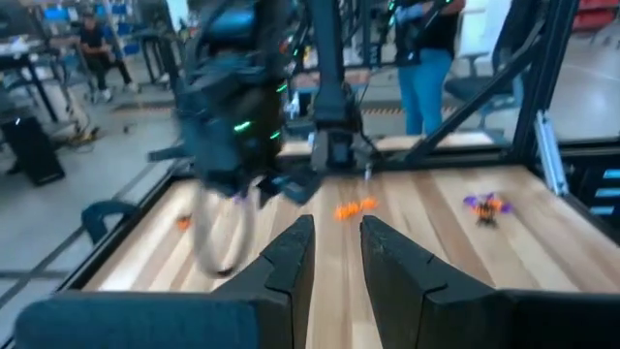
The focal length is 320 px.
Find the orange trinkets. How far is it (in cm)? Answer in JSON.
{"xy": [357, 206], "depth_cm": 54.8}
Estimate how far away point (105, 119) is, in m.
4.421
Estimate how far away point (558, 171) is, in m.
0.543
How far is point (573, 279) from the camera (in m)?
0.375
